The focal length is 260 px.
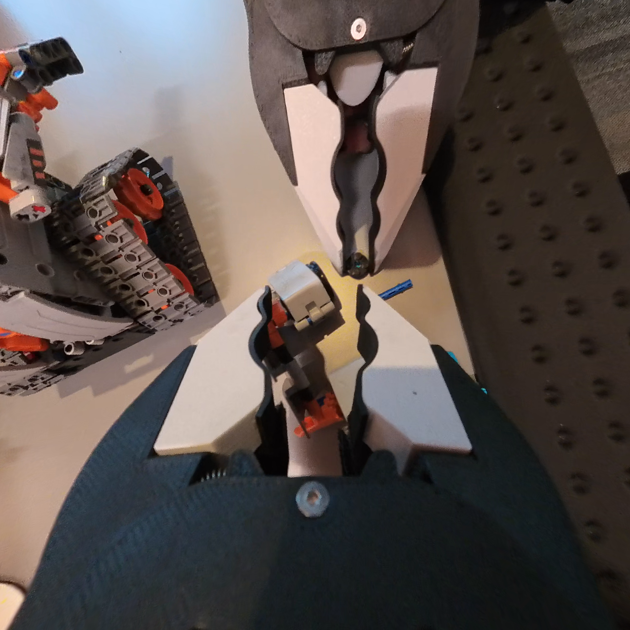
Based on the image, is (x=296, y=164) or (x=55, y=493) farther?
(x=55, y=493)

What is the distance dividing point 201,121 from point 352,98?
0.160 metres

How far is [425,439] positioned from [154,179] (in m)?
0.255

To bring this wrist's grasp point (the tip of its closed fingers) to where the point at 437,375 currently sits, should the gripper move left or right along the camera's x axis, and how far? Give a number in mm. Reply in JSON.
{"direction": "right", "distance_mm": 37}

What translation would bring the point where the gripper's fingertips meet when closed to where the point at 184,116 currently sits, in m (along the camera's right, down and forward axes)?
(-0.113, -0.156, 0.077)

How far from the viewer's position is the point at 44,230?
0.128 meters

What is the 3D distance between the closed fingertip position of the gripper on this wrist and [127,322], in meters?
0.110

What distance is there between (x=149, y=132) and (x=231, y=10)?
0.428 ft

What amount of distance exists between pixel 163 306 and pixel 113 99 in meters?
0.228

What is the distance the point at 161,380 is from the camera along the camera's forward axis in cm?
7.8

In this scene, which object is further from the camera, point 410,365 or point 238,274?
point 238,274

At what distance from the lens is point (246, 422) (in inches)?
2.65

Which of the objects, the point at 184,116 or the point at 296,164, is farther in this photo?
the point at 184,116

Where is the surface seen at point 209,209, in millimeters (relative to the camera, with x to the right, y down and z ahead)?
(-85, -85, 213)

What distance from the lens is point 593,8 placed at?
932 millimetres

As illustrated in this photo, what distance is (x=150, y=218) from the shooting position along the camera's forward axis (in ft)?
0.649

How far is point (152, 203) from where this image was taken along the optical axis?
0.669ft

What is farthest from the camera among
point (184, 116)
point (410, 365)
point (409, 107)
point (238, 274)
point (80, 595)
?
point (184, 116)

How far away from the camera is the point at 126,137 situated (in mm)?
236

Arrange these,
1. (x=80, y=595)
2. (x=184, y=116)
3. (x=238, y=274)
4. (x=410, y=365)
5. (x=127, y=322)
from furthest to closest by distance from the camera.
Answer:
(x=184, y=116) > (x=238, y=274) > (x=127, y=322) > (x=410, y=365) > (x=80, y=595)

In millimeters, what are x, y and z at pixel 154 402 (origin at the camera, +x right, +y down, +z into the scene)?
(-44, 24, 72)

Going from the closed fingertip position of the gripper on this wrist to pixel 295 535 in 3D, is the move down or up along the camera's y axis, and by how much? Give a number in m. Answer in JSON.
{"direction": "down", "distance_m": 0.053}

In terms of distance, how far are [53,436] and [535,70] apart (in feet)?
1.400

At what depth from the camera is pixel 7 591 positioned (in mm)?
196

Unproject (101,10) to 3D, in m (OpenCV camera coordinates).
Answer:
(-0.211, -0.301, 0.262)

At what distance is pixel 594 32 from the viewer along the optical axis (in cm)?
92.2

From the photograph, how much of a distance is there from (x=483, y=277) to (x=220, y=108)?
0.803ft
